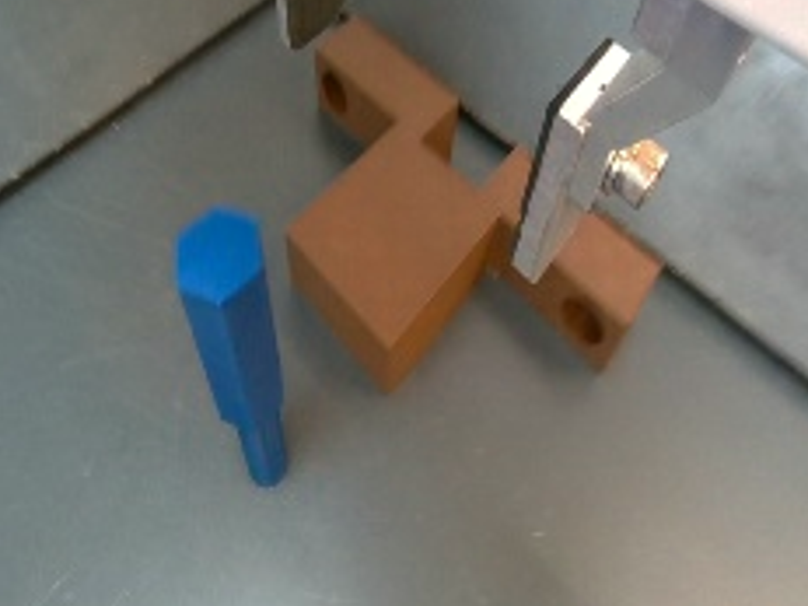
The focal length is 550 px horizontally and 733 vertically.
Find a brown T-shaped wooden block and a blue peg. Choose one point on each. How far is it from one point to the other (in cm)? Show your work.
Brown T-shaped wooden block: at (390, 253), depth ≈ 22.2 cm
Blue peg: at (222, 278), depth ≈ 12.9 cm
Difference in the image plane ≈ 4.2 cm
Depth difference = 22.2 - 12.9 = 9.3 cm
Distance = √(difference in the image plane² + depth difference²) = √(4.2² + 9.3²) = 10.2 cm
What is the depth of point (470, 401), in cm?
22.5
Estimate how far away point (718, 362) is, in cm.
23.7
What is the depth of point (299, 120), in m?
0.300
